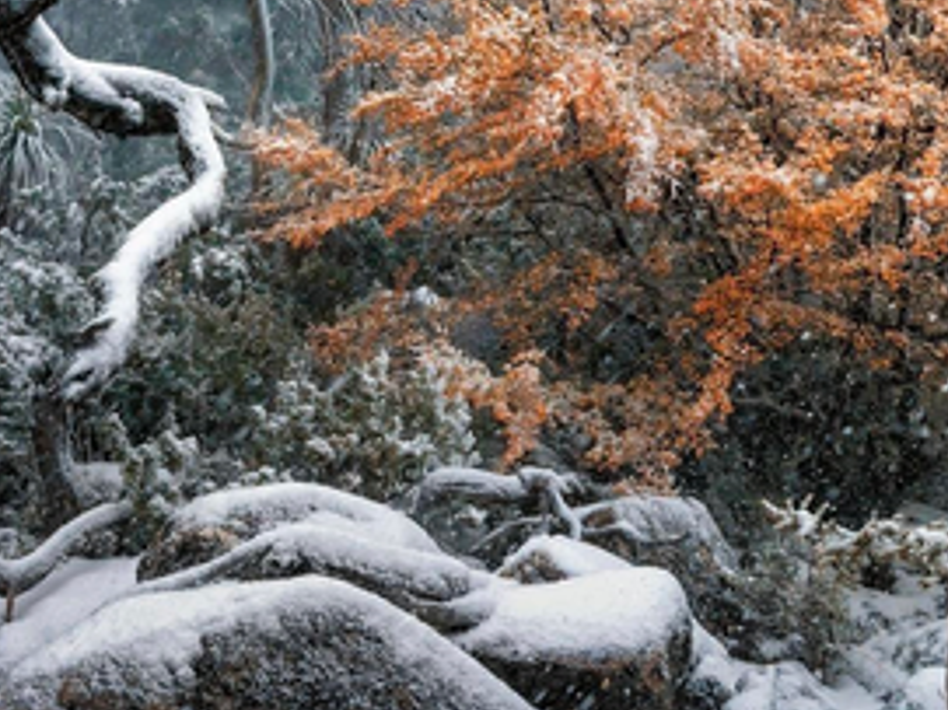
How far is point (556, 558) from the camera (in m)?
4.055
